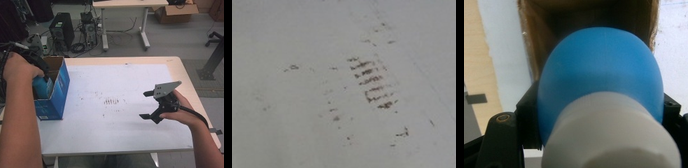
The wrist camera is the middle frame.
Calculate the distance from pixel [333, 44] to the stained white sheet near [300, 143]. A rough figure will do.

5 inches

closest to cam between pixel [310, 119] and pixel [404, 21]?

pixel [310, 119]

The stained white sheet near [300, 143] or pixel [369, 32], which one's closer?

the stained white sheet near [300, 143]

